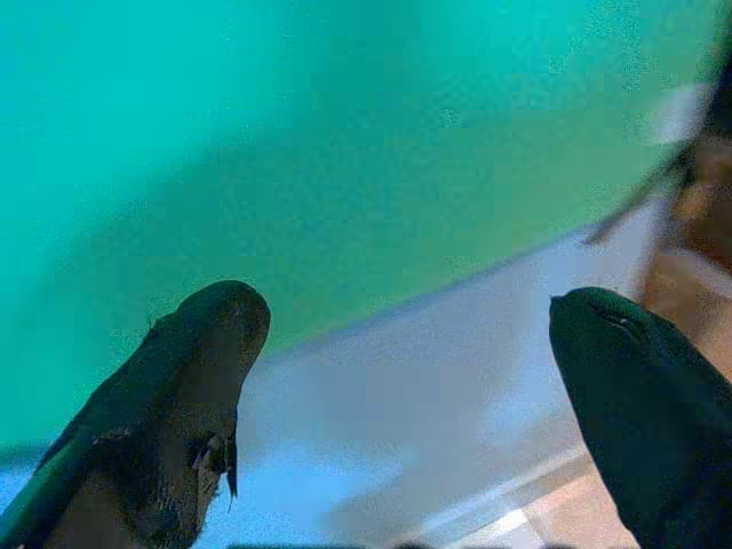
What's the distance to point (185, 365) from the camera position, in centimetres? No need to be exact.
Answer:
7 cm
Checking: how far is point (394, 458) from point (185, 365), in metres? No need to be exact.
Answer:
0.54 m
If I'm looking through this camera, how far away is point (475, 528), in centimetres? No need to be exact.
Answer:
78 cm
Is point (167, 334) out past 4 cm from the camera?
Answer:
yes
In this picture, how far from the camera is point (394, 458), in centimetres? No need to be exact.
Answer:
57 cm
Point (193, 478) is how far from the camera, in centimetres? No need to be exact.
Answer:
7 cm
